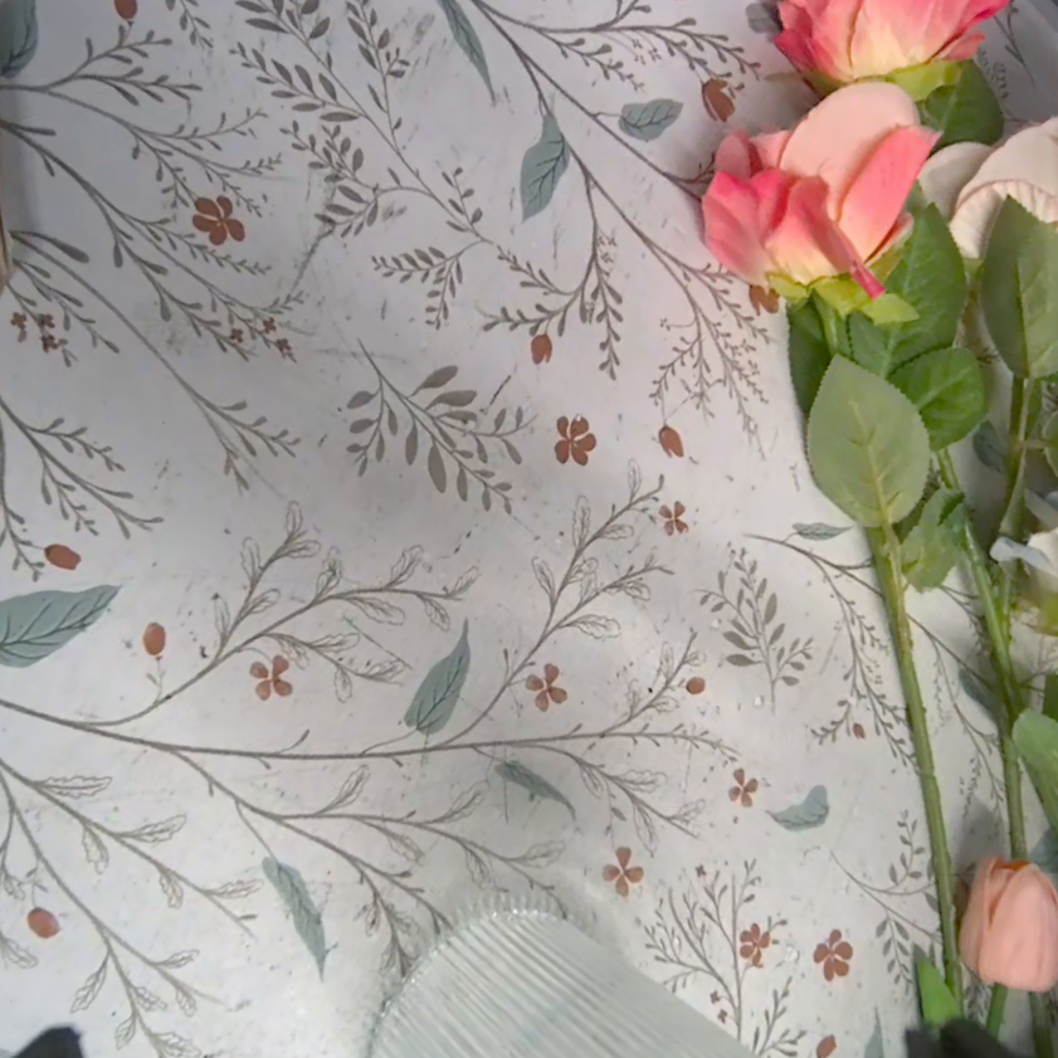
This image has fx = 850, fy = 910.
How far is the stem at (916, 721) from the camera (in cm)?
30.6
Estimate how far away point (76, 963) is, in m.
0.216
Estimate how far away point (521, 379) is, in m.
0.284
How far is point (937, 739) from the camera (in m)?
0.338
